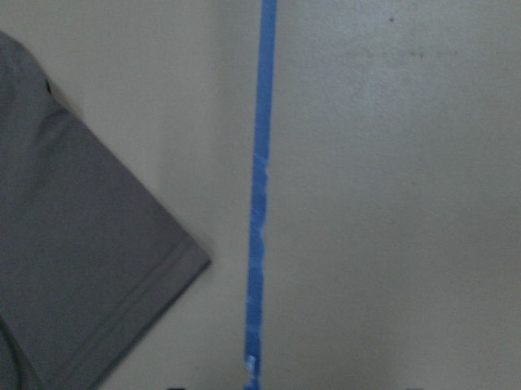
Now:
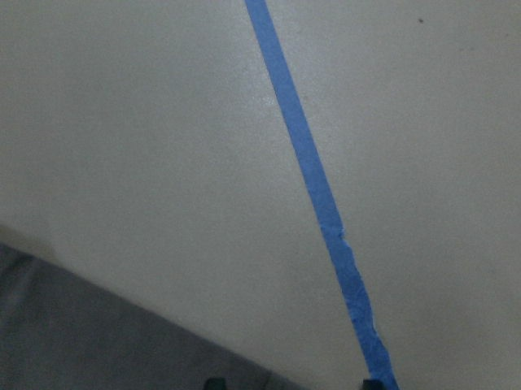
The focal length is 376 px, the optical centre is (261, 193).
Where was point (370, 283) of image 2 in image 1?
[271, 202]
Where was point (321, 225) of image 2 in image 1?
[255, 153]
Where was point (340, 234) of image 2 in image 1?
[264, 163]
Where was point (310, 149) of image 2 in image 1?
[269, 97]
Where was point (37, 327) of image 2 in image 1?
[60, 157]
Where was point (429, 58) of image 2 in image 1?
[387, 53]
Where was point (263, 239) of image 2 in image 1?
[213, 149]
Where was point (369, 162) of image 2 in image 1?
[305, 120]
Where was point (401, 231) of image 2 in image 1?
[307, 175]
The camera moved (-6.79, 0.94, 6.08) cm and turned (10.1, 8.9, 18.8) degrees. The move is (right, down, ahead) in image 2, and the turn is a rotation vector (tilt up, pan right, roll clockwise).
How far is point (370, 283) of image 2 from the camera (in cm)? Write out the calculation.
Match in image 1: (271, 202)
Lens distortion: small
Corrected for the turn = (271, 202) rotated by (-10.1, -8.9, -18.8) degrees = (226, 274)
Shift in x = 226 − 370 = -144 px
Pixels from centre = 226 − 261 = -35 px
Depth = (focal length × move right − pixels from centre × move ahead) / shift = (376 × (-6.79) − (-35) × 6.08) / (-144) = (-2553.04 − (-212.8)) / (-144) = -2340.24 / (-144) = 16.3 cm
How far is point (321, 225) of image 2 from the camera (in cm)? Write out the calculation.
Match in image 1: (255, 153)
Lens distortion: small
Corrected for the turn = (255, 153) rotated by (-10.1, -8.9, -18.8) degrees = (195, 232)
Shift in x = 195 − 321 = -126 px
Pixels from centre = 195 − 261 = -66 px
Depth = (focal length × move right − pixels from centre × move ahead) / shift = (376 × (-6.79) − (-66) × 6.08) / (-126) = (-2553.04 − (-401.28)) / (-126) = -2151.76 / (-126) = 17.1 cm
